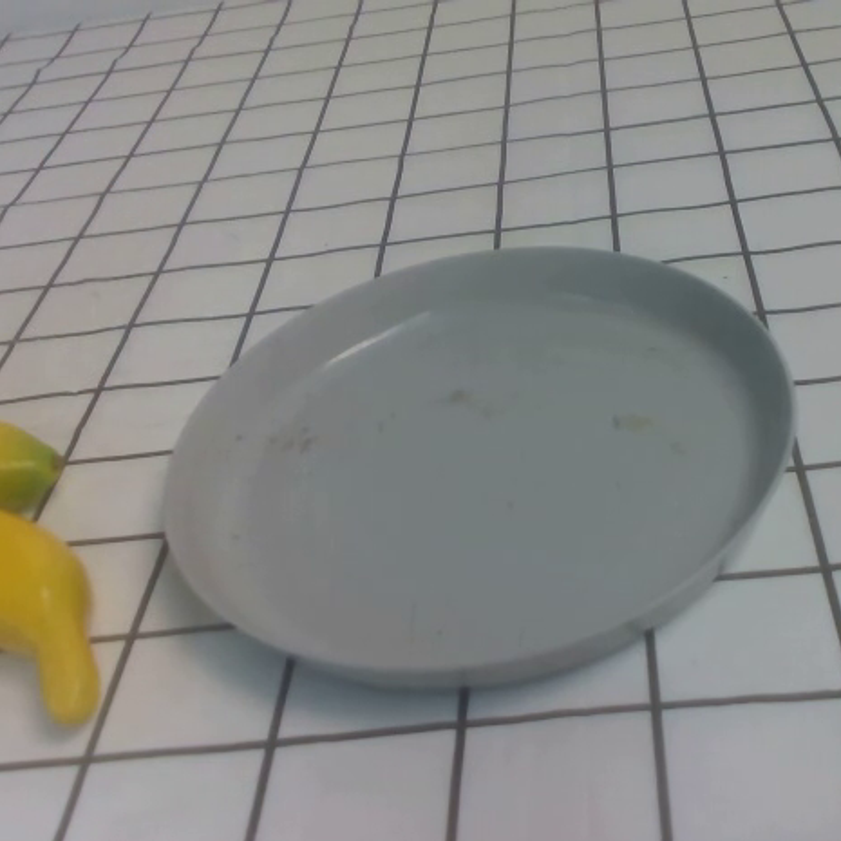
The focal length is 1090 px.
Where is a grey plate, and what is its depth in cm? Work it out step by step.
Position in the image: (487, 454)
Opposite edges: (169, 467), (784, 467)
Span in the image = 784 − 169 = 615 px
True span ≈ 19.6 cm
Distance = focal length × true span / span in the image = 1090 × 19.6 / 615 = 34.7 cm
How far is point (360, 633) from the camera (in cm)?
31.6
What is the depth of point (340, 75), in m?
0.659
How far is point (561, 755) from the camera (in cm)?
28.4
